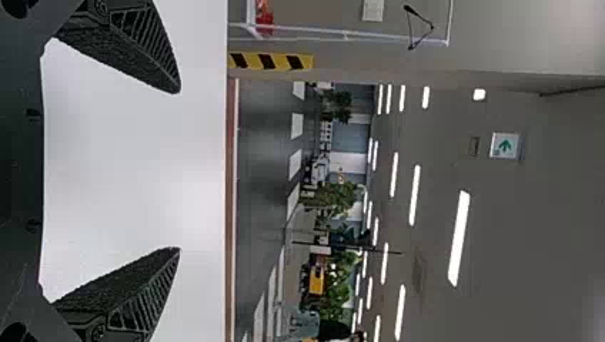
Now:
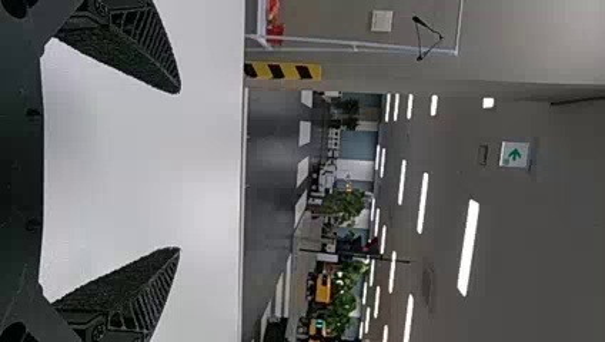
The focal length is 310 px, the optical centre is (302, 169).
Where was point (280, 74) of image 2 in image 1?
[271, 65]
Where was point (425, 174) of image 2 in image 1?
[417, 166]
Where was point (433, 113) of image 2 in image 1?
[424, 105]
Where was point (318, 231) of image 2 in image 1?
[311, 224]
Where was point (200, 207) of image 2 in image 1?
[180, 195]
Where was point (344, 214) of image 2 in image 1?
[337, 206]
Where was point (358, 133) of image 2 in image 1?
[351, 125]
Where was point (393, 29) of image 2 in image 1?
[384, 18]
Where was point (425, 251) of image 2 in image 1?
[417, 242]
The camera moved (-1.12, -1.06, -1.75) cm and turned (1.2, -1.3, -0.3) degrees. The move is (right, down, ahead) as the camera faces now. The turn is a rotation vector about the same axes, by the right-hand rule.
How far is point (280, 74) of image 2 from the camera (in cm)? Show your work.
Same point in image 1: (271, 65)
Lens distortion: small
Corrected for the turn = (271, 65) rotated by (-1.2, 1.3, 0.3) degrees = (279, 72)
Parallax in y = 72 - 74 = -2 px, too small to triangulate
Depth ~ 210.1 cm
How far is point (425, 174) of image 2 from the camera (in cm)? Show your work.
Same point in image 1: (417, 166)
Lens distortion: small
Corrected for the turn = (417, 166) rotated by (-1.2, 1.3, 0.3) degrees = (425, 173)
Parallax in y = 173 - 174 = -1 px, too small to triangulate
Depth ~ 633.0 cm
